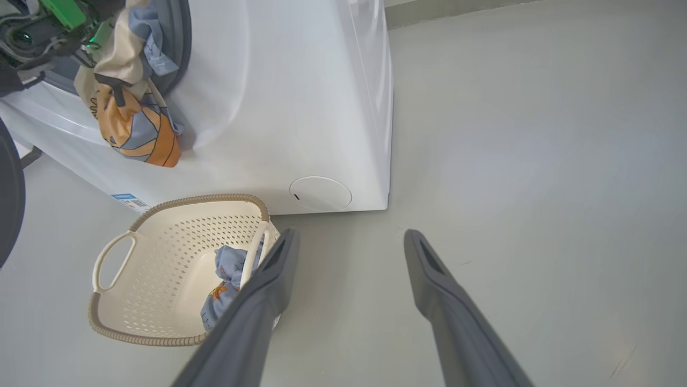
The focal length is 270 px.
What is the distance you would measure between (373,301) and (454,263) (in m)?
0.138

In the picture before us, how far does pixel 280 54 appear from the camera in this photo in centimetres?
25.2

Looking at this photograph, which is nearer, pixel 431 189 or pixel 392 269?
pixel 392 269

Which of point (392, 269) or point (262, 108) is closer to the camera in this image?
point (262, 108)

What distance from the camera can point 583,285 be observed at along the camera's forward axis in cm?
33.9

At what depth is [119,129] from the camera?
296 millimetres

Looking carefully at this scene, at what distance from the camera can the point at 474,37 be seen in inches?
28.71

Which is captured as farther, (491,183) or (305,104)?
(491,183)

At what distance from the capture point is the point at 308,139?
34.5 cm

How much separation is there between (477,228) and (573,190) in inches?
6.64

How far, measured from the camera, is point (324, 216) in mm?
522

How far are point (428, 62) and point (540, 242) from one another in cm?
55.1

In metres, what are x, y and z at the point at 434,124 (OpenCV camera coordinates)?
(0.202, -0.149, 0.580)

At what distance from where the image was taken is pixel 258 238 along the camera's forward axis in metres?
0.344

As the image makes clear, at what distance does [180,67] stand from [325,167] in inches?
8.47

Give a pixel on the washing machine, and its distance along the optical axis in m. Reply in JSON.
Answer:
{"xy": [300, 97], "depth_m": 0.291}

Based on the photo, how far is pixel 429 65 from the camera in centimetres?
69.9

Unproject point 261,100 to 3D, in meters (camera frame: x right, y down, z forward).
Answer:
(-0.094, -0.106, 0.300)
